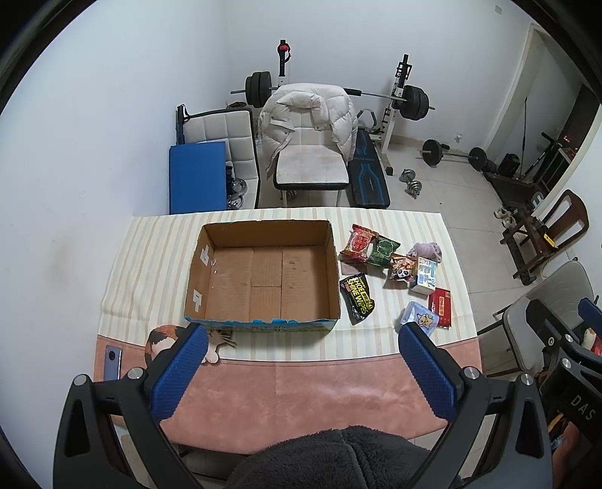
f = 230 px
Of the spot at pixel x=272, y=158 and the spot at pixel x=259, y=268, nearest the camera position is the spot at pixel x=259, y=268.
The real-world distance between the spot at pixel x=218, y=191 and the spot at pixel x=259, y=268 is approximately 59.2 centimetres.
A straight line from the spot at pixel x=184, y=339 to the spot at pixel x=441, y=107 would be 265.3 centimetres long.
